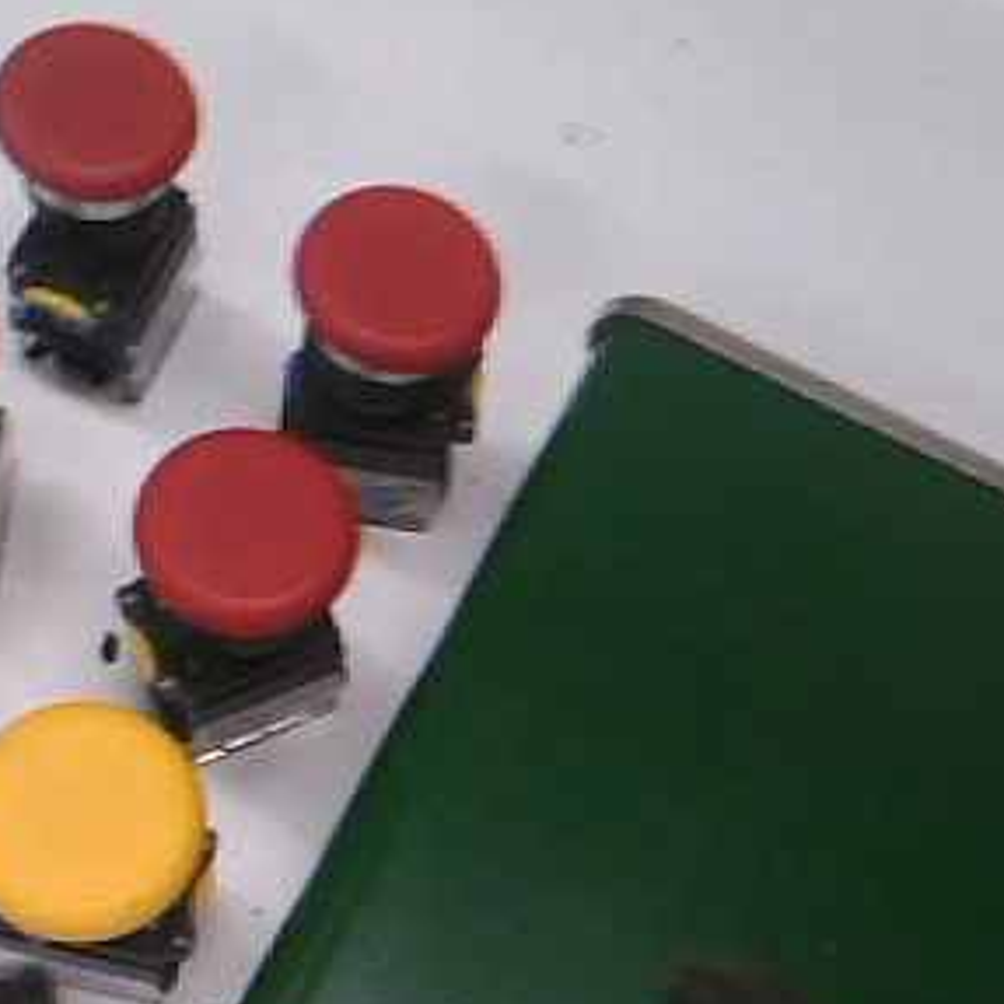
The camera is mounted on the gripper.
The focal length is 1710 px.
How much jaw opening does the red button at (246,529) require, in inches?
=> Roughly 1.4 in.
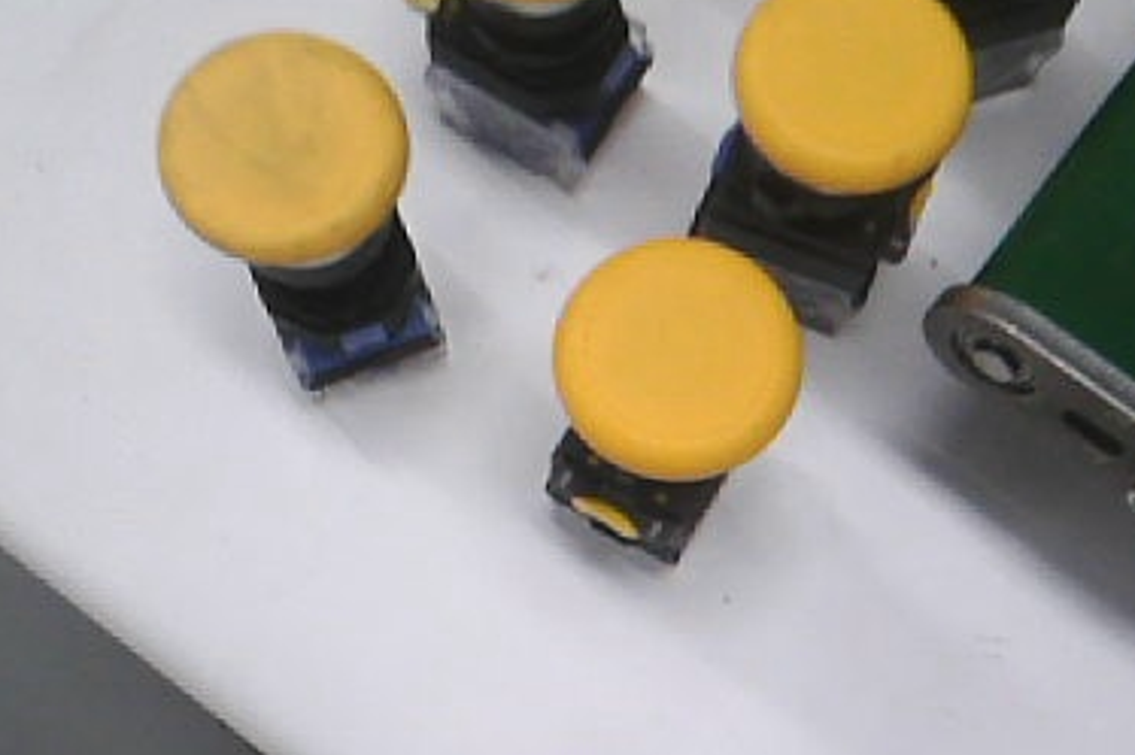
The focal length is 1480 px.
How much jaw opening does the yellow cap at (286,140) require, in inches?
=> Roughly 1.5 in.
